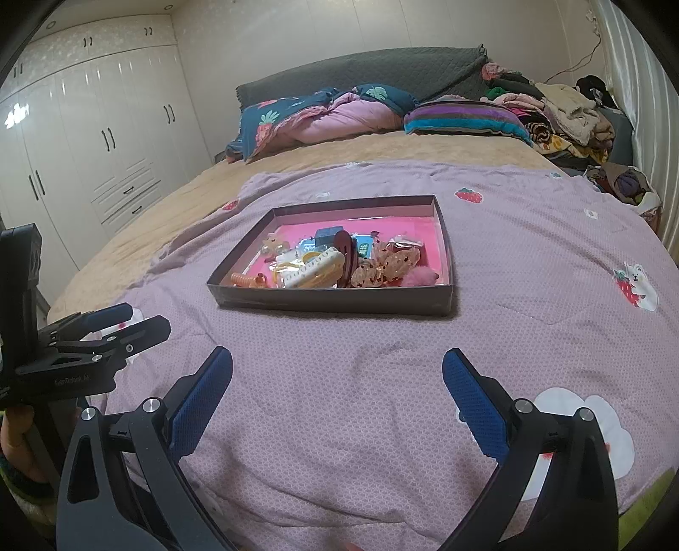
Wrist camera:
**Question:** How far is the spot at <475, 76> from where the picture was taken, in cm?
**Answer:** 130.3

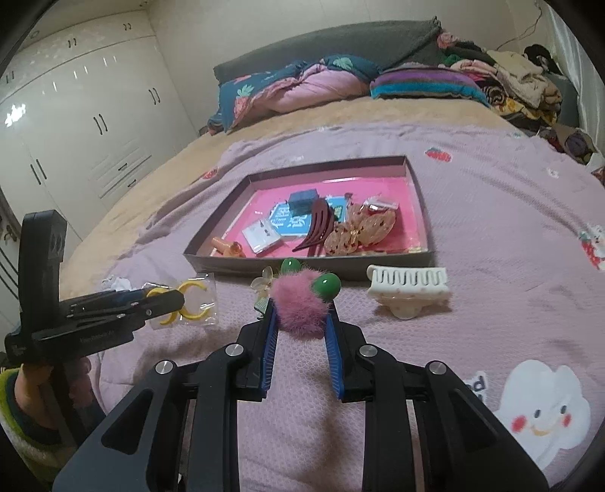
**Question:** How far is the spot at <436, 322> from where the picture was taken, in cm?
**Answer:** 17.0

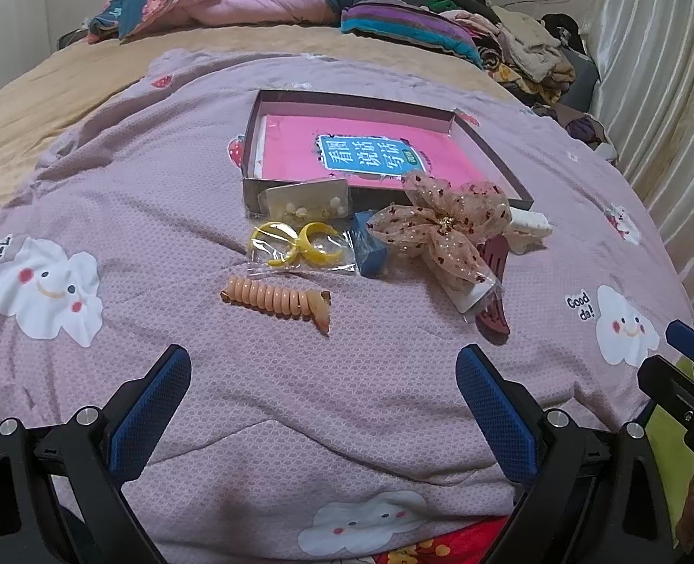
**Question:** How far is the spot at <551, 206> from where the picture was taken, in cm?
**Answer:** 39.0

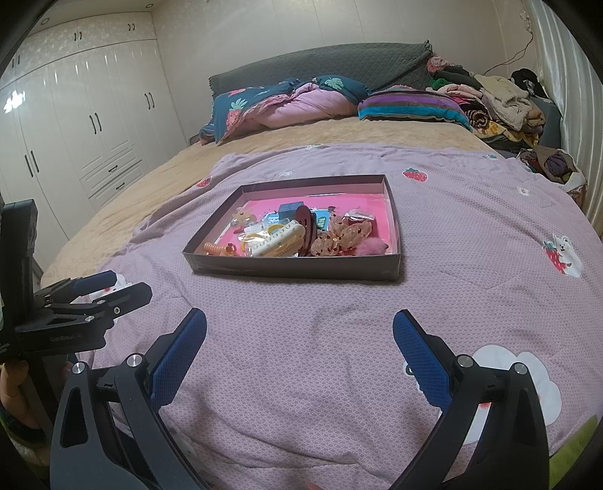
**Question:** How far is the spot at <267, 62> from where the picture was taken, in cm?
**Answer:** 166.4

